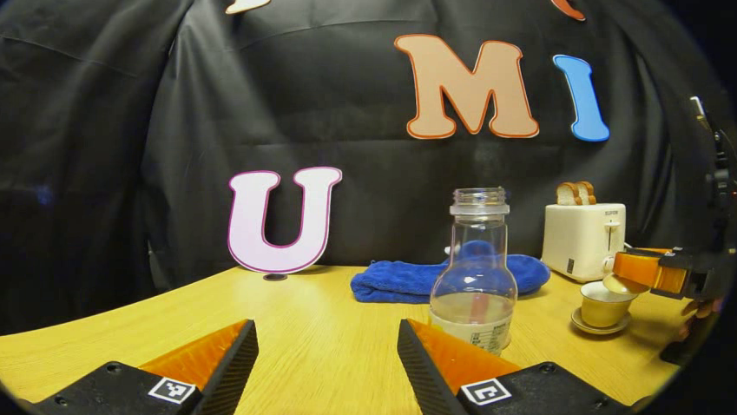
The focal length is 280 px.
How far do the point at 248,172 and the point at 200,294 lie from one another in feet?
1.286

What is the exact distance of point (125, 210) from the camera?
62.8cm

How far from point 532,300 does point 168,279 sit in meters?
0.957

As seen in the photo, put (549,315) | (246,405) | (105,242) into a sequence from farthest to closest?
(105,242)
(549,315)
(246,405)

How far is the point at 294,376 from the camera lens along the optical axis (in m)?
0.207

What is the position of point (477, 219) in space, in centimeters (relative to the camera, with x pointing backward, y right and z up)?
(-18.7, 7.8, -1.0)

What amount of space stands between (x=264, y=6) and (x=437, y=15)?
0.551m

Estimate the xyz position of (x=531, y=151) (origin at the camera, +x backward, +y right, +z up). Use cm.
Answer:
(-61.6, 42.5, 15.8)

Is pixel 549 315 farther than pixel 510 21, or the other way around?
pixel 510 21

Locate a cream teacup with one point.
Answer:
(603, 308)

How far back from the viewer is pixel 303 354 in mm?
252

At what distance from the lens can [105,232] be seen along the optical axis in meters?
0.547

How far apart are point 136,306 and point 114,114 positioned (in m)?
0.676

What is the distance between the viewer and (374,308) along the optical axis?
1.314ft

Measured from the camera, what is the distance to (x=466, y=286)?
0.185 meters

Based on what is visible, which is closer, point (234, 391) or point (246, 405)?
point (234, 391)

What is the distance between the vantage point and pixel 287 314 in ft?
1.200

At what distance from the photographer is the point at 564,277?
0.459 metres
